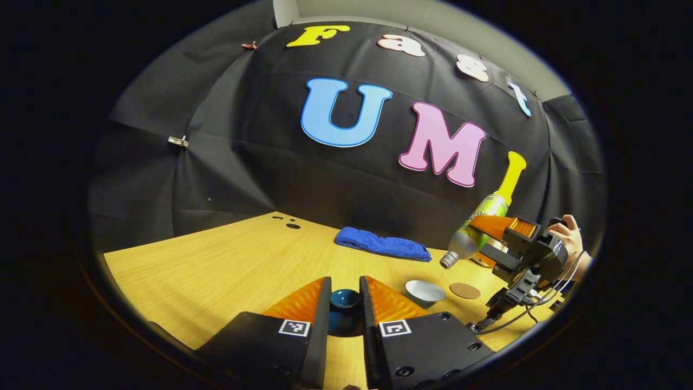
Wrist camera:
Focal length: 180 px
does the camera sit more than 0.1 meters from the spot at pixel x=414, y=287 yes
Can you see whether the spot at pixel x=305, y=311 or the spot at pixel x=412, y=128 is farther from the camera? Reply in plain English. Between the spot at pixel x=305, y=311 and the spot at pixel x=412, y=128, the one lying at greater depth is the spot at pixel x=412, y=128.
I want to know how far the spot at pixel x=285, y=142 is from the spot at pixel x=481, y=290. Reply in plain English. The actual distance between the spot at pixel x=285, y=142 and the spot at pixel x=481, y=290 is close to 0.879 meters.
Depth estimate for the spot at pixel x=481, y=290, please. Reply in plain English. Seen from the camera, the spot at pixel x=481, y=290 lies at a depth of 0.311 meters.
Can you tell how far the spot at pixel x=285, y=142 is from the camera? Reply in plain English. The distance between the lens and the spot at pixel x=285, y=142 is 0.631 meters.
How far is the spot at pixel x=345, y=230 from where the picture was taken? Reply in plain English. Seen from the camera, the spot at pixel x=345, y=230 lies at a depth of 0.694 meters.
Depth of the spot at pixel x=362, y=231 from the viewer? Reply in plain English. From the viewpoint of this photo, the spot at pixel x=362, y=231 is 0.717 meters away.
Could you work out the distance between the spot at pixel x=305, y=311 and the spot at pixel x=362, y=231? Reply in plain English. Measured point to point, the spot at pixel x=305, y=311 and the spot at pixel x=362, y=231 are 0.652 meters apart.
